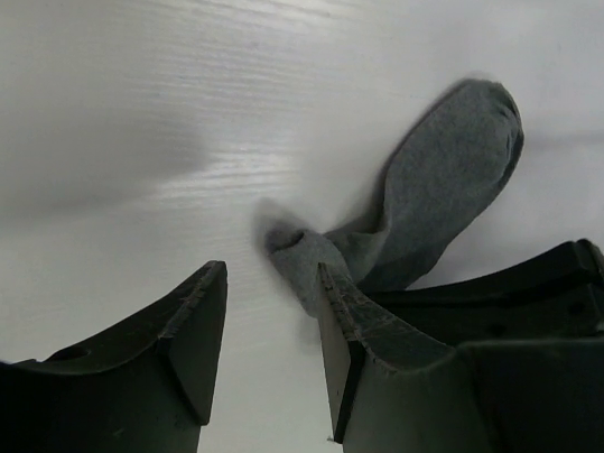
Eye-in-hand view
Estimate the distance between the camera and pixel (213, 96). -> The camera's distance to pixel (213, 96) comes out to 16.8 centimetres.
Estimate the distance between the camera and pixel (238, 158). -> The camera's distance to pixel (238, 158) comes out to 18.5 centimetres.
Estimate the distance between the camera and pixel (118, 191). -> The camera's distance to pixel (118, 191) comes out to 16.5 centimetres.
